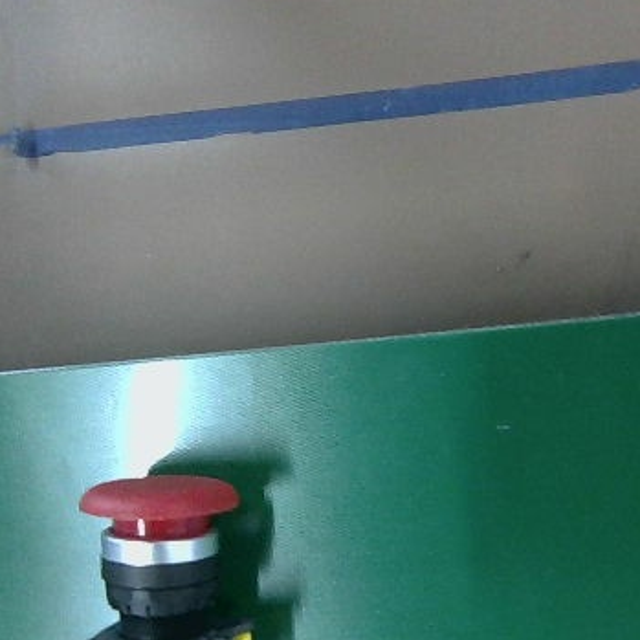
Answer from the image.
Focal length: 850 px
Operator: From the image, estimate how long the red cap really is.
Options: 81 mm | 38 mm | 170 mm
Robot: 38 mm
Operator: From this vantage point, how far off is the red cap?
Options: 214 mm | 340 mm | 135 mm | 541 mm
Robot: 214 mm
